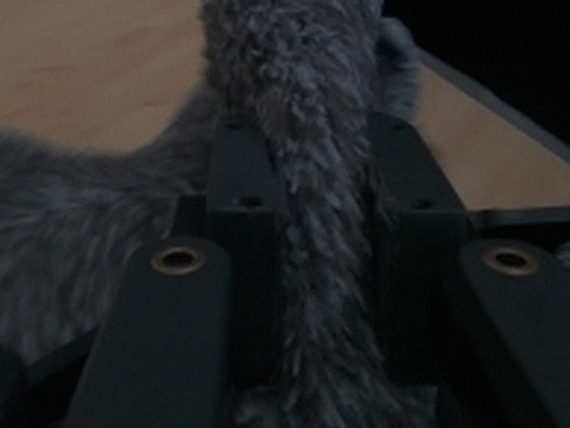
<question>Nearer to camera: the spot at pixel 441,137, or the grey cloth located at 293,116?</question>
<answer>The grey cloth located at 293,116.</answer>
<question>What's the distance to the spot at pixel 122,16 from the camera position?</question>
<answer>I'd say 416mm.</answer>
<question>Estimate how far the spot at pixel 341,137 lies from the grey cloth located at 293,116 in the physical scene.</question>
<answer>Roughly 8mm.</answer>
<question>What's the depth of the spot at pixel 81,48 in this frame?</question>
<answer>It's roughly 384mm from the lens.</answer>
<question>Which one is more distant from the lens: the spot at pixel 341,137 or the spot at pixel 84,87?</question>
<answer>The spot at pixel 84,87 sits farther back.</answer>
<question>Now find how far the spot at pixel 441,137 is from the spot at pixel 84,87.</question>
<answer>Roughly 237mm in a straight line.</answer>
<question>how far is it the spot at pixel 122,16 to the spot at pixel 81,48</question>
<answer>Straight line: 47mm.</answer>
